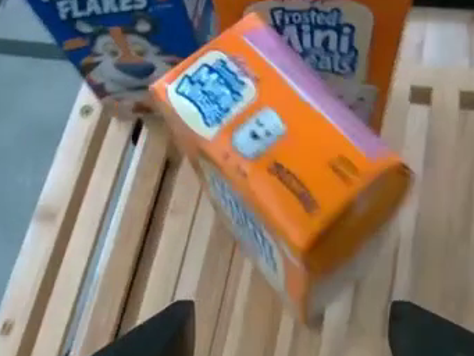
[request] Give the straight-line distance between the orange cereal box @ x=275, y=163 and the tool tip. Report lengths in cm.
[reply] 4.1 cm
